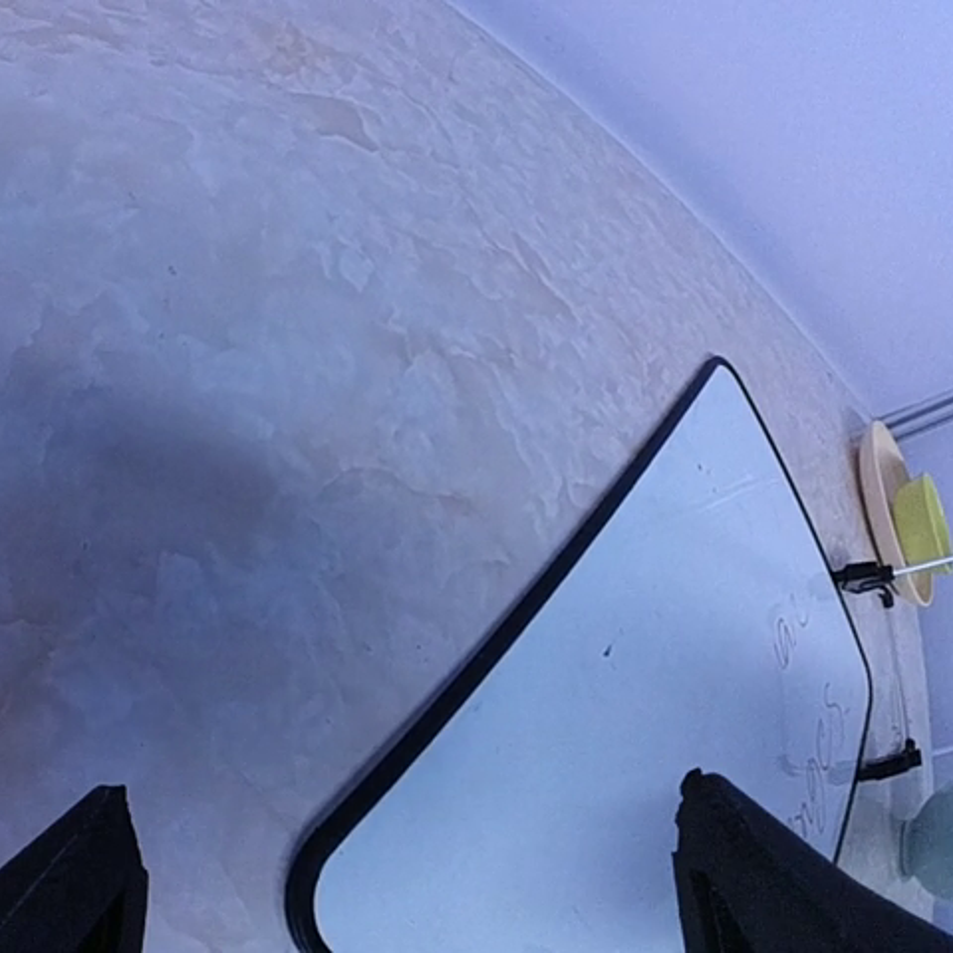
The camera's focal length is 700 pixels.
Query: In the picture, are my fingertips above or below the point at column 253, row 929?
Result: above
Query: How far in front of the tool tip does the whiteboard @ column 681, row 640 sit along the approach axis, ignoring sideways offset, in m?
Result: 0.168
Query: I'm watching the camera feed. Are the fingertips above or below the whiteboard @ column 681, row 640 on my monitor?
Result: below
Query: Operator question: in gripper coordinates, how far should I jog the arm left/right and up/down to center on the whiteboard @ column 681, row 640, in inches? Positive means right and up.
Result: (5.0, -4.2)
